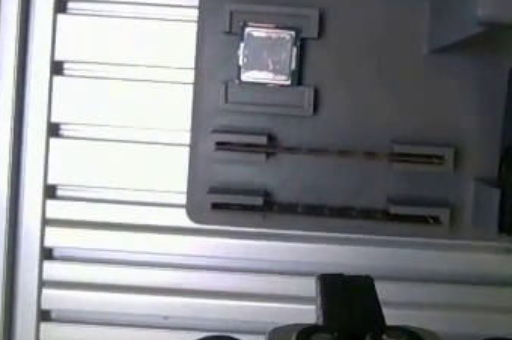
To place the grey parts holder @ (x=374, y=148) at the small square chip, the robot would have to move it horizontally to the left in the image.
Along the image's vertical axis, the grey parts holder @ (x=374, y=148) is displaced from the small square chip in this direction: down.
